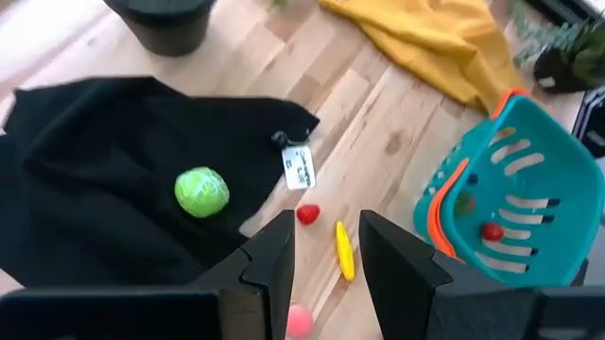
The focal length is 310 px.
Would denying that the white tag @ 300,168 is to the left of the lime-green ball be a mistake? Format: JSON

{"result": "no"}

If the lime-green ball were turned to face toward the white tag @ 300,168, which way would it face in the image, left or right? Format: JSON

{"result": "right"}

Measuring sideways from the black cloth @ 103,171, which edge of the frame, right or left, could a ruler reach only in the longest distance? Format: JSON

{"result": "right"}

